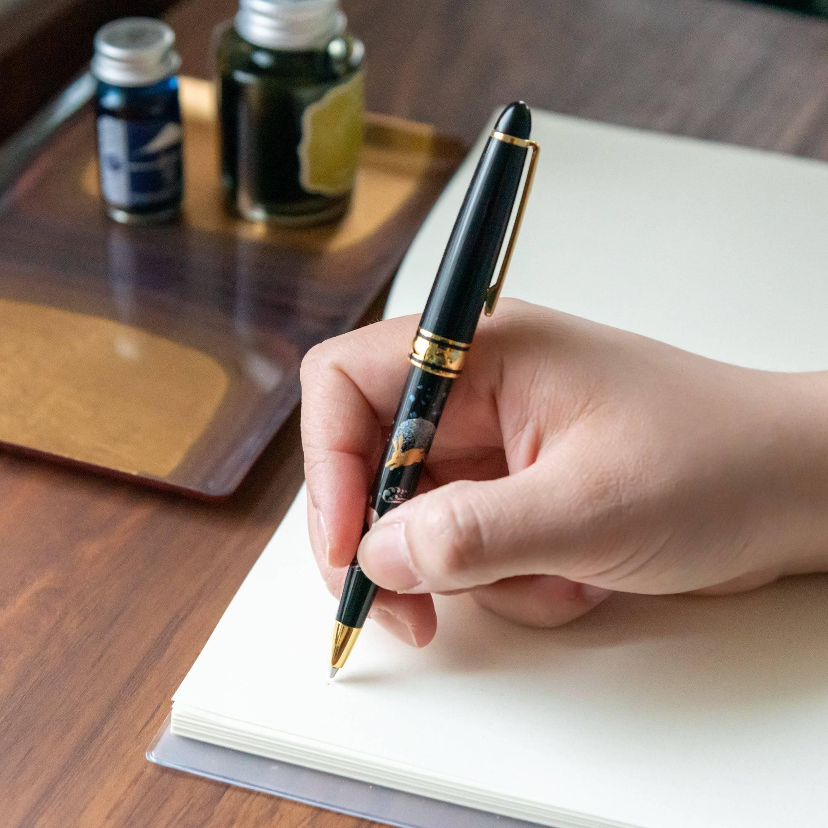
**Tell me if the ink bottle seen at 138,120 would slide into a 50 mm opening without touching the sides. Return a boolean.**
true

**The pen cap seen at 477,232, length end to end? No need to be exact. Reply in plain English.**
The physical length of the pen cap seen at 477,232 comes to roughly 52 mm.

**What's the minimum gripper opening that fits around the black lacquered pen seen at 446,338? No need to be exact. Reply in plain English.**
Edge to edge, the black lacquered pen seen at 446,338 spans 11 mm.

